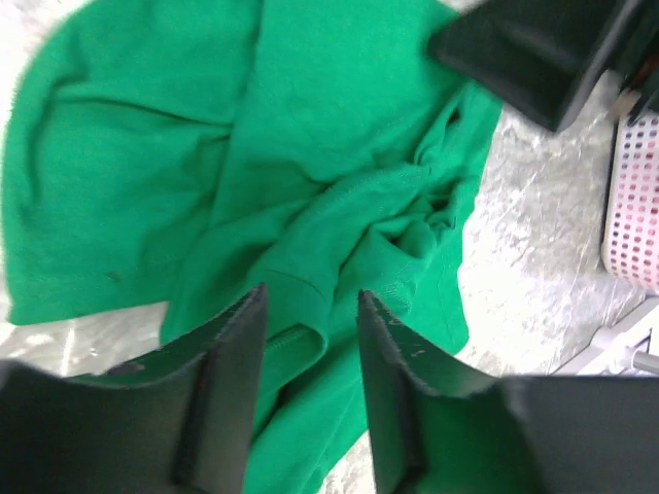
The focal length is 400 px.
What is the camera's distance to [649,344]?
0.656 metres

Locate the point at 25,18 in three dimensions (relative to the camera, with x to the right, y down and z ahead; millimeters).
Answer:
(-119, -91, 157)

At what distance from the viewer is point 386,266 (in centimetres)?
21.2

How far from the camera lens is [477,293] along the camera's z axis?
14.30 inches

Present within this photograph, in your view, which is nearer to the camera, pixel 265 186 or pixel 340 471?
pixel 265 186

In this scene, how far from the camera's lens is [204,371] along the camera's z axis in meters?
0.077

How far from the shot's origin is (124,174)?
183mm

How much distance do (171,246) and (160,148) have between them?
0.047 metres

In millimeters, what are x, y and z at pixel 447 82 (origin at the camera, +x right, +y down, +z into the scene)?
(65, -91, 217)

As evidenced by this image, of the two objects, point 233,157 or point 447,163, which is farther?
point 447,163

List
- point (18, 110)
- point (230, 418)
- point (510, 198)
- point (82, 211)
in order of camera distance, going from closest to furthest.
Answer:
point (230, 418) → point (18, 110) → point (82, 211) → point (510, 198)

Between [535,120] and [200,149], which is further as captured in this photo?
[200,149]

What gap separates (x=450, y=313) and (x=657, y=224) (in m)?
0.275

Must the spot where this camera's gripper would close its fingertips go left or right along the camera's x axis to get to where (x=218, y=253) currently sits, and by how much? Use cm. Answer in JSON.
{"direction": "left", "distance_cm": 4.7}

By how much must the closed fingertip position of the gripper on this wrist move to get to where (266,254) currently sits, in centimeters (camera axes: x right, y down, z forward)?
(-2.4, -1.5, 4.8)

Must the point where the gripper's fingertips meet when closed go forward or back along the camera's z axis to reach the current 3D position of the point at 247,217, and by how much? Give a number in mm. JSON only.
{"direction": "forward", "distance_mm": 49}

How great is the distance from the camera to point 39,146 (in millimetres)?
163

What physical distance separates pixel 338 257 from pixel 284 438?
0.102 metres

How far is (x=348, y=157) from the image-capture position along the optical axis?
212 millimetres

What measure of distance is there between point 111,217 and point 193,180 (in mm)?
41

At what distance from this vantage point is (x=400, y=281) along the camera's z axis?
0.212m

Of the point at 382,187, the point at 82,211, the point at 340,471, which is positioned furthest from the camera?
the point at 340,471

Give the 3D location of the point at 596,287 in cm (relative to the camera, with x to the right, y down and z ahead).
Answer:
(34.3, 4.9, 51.0)

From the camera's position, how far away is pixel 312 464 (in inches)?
8.98

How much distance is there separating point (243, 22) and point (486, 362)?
0.357 meters

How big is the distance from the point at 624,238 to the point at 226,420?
51.9cm

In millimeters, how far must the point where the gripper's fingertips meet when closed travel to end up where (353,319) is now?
79
